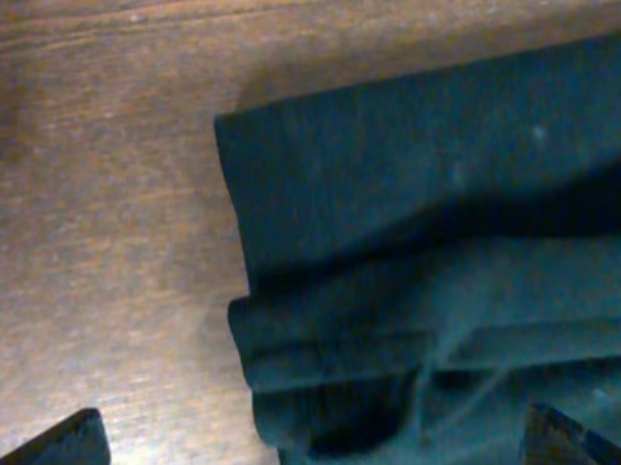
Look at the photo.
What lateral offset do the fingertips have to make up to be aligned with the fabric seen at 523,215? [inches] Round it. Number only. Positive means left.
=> -2
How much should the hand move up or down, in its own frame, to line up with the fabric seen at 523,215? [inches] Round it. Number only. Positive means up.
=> 1
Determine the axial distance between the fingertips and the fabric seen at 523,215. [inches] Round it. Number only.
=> 2
